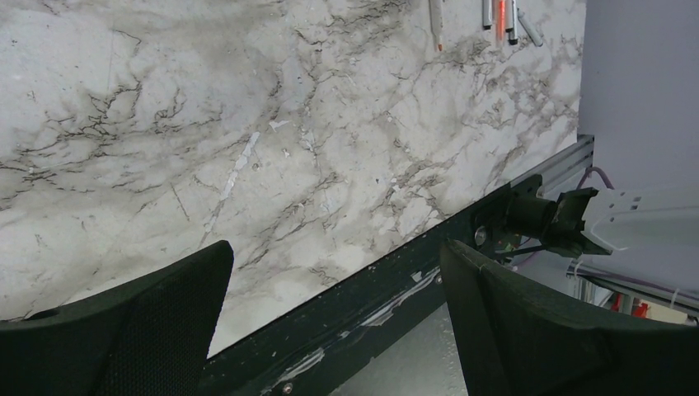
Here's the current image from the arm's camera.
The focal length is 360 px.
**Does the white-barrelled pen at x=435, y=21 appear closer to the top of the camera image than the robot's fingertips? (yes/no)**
Yes.

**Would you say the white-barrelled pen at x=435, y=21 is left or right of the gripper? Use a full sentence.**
The side of the gripper that the white-barrelled pen at x=435, y=21 is on is the right.

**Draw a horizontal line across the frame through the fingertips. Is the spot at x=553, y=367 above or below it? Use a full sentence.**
In the frame, the spot at x=553, y=367 is below the fingertips.

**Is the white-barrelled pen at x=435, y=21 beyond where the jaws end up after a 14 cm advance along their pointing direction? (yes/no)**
Yes

